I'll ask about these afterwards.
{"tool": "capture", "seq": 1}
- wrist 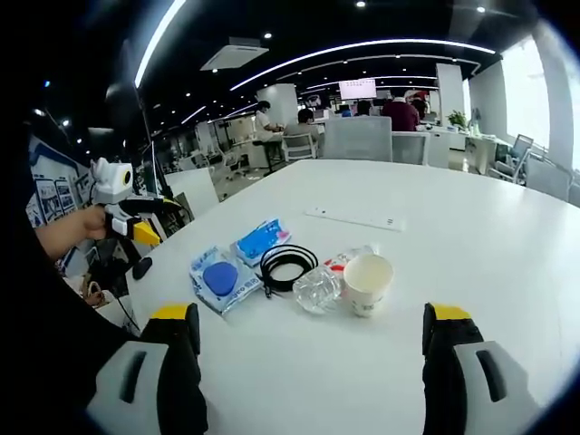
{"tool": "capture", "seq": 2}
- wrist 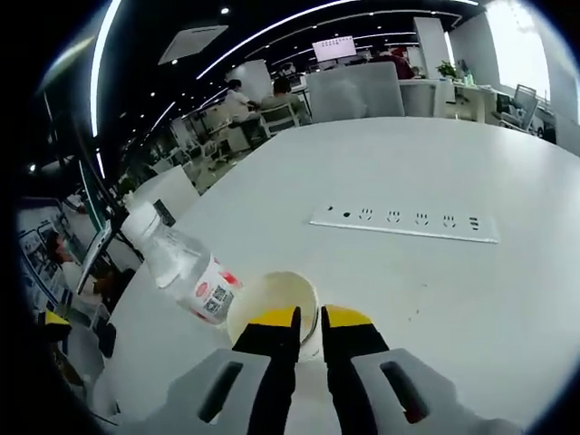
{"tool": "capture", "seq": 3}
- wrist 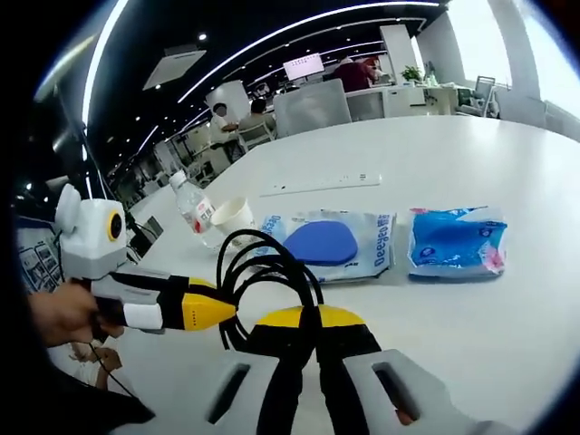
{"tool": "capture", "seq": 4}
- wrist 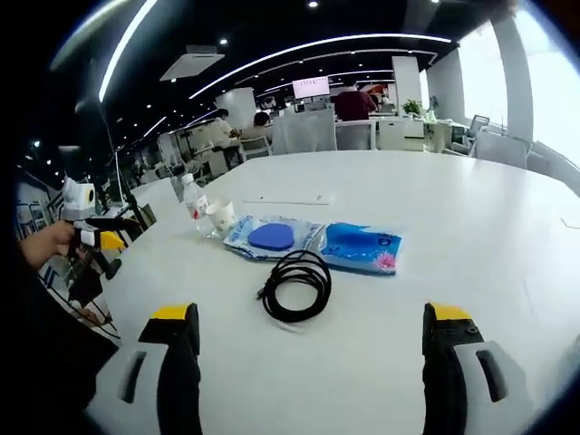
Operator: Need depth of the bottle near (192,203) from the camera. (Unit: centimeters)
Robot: 43.1 centimeters
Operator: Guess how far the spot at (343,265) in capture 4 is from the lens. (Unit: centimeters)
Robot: 31.0 centimeters
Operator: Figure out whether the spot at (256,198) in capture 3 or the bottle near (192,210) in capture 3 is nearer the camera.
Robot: the bottle near (192,210) in capture 3
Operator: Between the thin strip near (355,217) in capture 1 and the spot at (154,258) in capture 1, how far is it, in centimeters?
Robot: 69.9 centimeters
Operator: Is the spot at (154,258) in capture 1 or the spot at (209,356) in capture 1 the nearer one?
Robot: the spot at (209,356) in capture 1
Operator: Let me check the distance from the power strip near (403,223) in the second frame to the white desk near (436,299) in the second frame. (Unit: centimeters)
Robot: 12.5 centimeters
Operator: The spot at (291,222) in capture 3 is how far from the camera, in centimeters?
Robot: 33.2 centimeters
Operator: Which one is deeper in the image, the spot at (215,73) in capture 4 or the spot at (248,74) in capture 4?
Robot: the spot at (248,74) in capture 4
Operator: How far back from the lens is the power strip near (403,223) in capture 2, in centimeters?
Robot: 25.6 centimeters
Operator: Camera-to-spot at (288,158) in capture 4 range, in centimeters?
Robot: 108.6 centimeters
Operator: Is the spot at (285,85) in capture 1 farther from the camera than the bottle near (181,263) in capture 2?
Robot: yes
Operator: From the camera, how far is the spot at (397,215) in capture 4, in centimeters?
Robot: 42.9 centimeters
